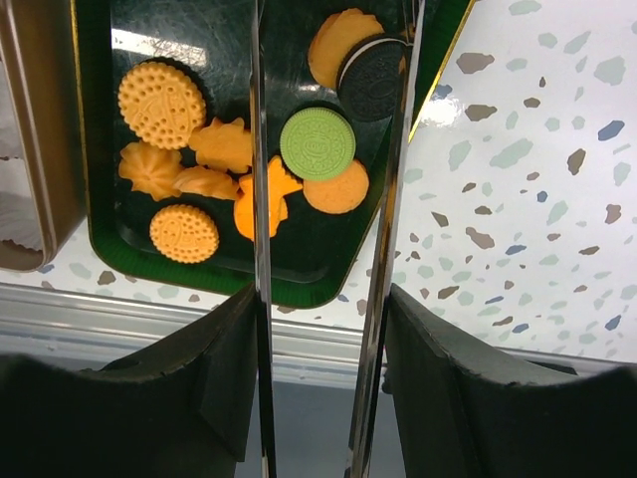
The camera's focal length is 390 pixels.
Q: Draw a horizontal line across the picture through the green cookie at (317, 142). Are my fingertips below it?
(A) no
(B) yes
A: (B)
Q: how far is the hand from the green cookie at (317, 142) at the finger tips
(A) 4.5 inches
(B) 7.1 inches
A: (A)
